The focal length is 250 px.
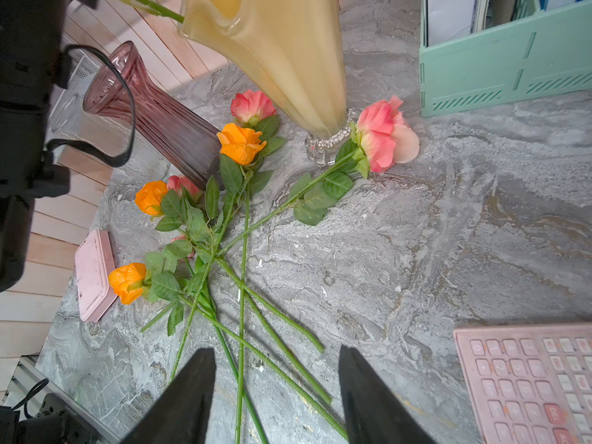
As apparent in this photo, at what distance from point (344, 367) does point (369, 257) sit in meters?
0.214

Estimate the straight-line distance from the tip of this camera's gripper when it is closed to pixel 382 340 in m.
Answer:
0.203

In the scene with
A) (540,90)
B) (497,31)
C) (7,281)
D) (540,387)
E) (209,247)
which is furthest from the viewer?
(209,247)

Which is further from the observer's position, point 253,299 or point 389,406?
point 253,299

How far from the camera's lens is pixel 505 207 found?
25.7 cm

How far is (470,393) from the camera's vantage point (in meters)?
0.217

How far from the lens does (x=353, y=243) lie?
0.310 m

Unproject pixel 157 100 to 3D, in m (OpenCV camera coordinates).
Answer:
(-0.185, -0.151, 0.317)

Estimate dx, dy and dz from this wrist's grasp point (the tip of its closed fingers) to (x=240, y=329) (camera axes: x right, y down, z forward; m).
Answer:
(-0.068, 0.084, 0.231)

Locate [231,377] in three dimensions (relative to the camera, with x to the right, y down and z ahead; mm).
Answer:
(-85, 190, 322)

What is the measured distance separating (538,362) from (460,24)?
29.7 cm

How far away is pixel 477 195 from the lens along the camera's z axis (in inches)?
10.63

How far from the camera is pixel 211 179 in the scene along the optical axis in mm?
375

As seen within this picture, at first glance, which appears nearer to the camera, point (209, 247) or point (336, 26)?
point (336, 26)

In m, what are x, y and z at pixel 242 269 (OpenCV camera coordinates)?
(-0.079, 0.064, 0.359)

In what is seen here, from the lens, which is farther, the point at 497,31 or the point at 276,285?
the point at 276,285

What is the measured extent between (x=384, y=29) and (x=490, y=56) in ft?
0.721

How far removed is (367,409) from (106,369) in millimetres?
552

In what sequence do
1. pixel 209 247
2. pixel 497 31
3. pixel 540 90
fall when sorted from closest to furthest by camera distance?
pixel 497 31 → pixel 540 90 → pixel 209 247

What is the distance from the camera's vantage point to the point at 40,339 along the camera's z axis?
613mm

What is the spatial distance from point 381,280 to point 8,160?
1.036 ft

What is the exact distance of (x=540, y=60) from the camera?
23.6 cm

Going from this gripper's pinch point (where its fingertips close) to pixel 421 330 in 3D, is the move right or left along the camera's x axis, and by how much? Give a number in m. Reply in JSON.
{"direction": "right", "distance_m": 0.127}

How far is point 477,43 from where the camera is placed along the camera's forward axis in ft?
0.760

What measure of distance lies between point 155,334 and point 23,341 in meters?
0.500

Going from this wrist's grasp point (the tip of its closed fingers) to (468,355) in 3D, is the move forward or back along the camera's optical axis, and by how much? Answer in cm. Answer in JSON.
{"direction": "forward", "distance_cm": 12.5}

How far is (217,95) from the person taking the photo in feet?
1.864
